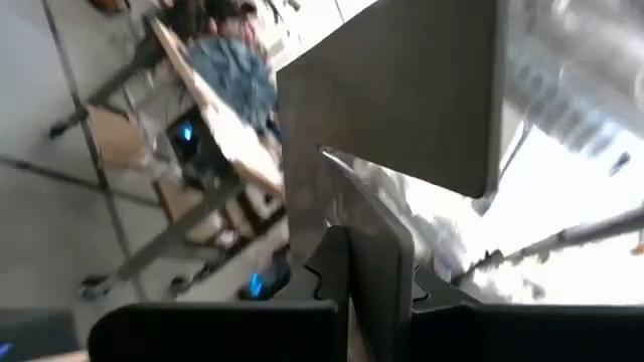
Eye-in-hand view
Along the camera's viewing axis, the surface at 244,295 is 2.63 meters out.
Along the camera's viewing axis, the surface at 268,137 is 2.16 meters out.
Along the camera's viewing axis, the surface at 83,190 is 1.98 meters out.
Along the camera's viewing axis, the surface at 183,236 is 1.53 meters out.
